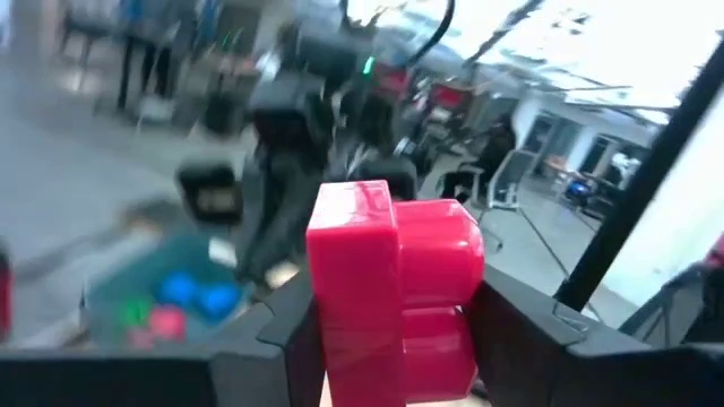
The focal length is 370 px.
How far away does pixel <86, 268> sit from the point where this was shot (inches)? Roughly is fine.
72 in
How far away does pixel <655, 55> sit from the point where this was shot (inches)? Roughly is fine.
146 in
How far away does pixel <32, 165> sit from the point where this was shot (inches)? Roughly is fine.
100 in
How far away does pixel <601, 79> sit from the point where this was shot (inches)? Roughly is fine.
153 in
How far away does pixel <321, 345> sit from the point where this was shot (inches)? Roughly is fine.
3 in
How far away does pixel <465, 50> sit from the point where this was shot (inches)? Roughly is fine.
156 in
